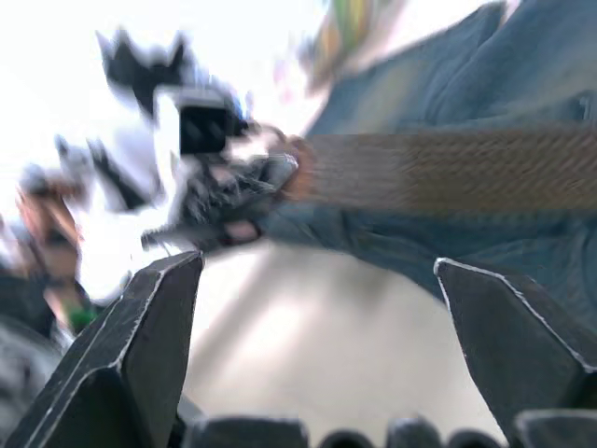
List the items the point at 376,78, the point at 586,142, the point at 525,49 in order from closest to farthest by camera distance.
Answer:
the point at 586,142 → the point at 525,49 → the point at 376,78

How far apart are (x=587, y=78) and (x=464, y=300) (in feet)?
0.833

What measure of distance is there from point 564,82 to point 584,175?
0.167m

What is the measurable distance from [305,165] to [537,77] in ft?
0.660

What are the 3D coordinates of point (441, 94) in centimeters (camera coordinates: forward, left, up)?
(35.1, -13.9, 12.6)

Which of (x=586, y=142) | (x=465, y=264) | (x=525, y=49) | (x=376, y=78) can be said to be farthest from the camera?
(x=376, y=78)

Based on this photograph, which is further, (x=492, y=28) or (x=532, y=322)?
(x=492, y=28)

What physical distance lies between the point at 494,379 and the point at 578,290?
0.132 meters

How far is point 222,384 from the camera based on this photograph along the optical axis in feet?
1.027

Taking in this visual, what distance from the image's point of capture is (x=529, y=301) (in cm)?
6.7

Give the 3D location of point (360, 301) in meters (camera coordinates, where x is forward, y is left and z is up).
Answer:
(0.267, -0.046, -0.055)

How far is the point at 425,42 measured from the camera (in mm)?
446

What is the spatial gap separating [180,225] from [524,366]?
21.2 cm

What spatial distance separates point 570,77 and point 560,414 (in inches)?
11.61

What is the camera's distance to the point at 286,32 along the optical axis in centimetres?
53.9

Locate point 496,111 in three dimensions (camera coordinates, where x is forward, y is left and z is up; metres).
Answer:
(0.284, -0.156, 0.089)

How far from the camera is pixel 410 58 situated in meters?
0.449

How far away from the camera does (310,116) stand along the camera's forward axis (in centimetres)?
56.3

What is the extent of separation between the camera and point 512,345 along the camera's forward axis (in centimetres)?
7.0

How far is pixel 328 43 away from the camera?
0.541 metres

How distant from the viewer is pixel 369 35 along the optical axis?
0.600m

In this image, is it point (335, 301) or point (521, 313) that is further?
point (335, 301)

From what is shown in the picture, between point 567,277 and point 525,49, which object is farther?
point 525,49
